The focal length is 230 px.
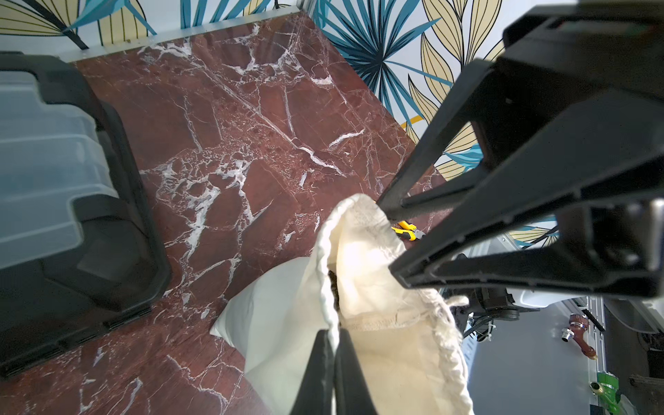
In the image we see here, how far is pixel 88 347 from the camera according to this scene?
0.26 metres

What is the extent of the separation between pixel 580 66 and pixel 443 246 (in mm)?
63

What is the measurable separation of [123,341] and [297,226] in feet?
0.85

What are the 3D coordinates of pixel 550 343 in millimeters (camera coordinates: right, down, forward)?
(574, 335, 608)

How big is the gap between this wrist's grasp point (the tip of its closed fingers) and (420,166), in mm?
84

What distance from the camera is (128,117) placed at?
35.5cm

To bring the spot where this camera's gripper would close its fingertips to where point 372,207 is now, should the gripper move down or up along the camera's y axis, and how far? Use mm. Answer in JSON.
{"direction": "up", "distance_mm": 50}

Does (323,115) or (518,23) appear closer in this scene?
(518,23)

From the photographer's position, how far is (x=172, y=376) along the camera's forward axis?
0.916 ft

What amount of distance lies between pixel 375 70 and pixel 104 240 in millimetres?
711

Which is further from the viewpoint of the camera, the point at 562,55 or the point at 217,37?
the point at 217,37

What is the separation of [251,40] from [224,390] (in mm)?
614

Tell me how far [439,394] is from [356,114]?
1.865ft

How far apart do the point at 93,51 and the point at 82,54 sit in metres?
0.02

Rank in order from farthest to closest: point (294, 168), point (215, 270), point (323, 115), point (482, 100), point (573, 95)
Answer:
1. point (323, 115)
2. point (294, 168)
3. point (215, 270)
4. point (482, 100)
5. point (573, 95)

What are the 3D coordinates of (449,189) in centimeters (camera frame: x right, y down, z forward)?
(6.5, -0.9, 12.8)

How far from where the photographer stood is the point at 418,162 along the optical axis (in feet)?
0.37

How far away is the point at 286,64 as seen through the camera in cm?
54.4

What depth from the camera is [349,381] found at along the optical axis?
0.07 m

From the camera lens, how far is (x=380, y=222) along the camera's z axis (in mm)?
122

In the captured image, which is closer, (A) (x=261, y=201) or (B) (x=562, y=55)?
(B) (x=562, y=55)

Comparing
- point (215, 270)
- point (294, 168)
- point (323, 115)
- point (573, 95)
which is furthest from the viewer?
point (323, 115)

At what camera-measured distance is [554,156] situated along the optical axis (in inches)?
2.38

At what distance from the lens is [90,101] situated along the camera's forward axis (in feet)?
0.64

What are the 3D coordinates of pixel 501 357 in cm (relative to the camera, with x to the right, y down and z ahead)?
(38.2, 31.6, 52.0)

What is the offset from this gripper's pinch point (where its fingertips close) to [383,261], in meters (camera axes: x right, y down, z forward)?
(0.029, -0.022, 0.033)

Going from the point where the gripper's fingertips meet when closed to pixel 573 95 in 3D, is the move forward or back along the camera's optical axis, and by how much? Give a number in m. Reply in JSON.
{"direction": "back", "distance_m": 0.024}
